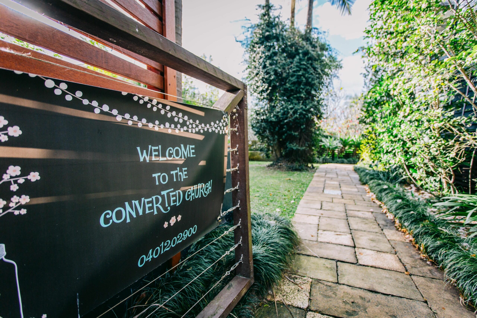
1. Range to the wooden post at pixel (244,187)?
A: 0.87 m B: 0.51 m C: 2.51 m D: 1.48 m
D
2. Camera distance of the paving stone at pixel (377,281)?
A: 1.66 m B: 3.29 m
A
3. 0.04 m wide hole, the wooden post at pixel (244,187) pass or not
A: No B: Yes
A
